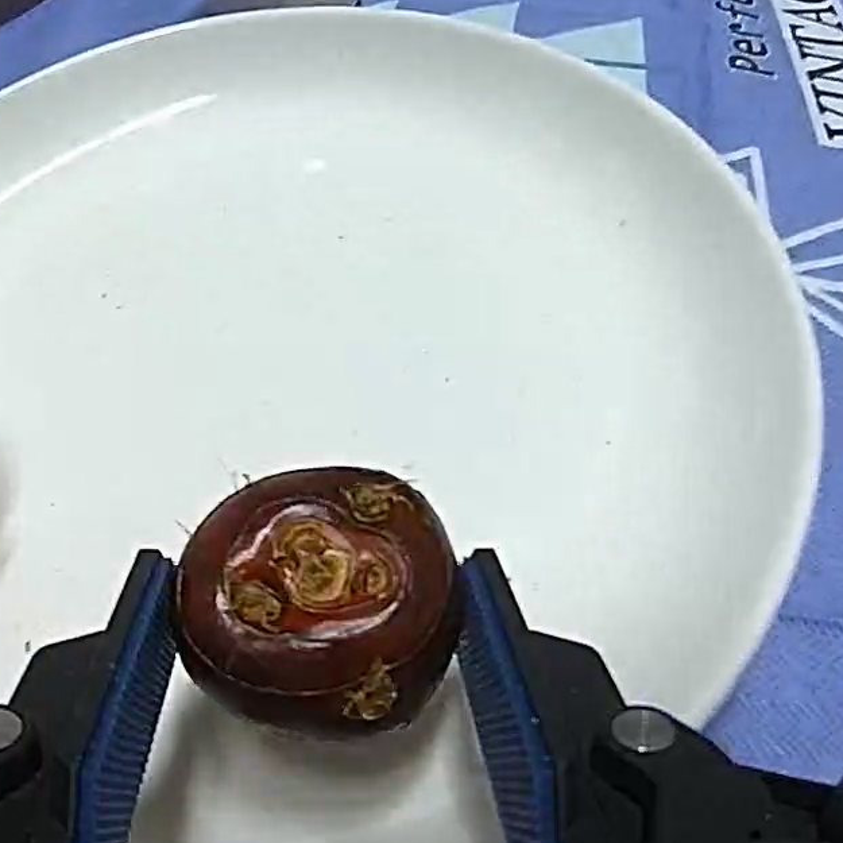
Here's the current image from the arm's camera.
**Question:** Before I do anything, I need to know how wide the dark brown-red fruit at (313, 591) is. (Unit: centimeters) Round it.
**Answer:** Around 4 centimeters.

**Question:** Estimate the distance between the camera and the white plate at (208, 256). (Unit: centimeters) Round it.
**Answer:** Around 23 centimeters.

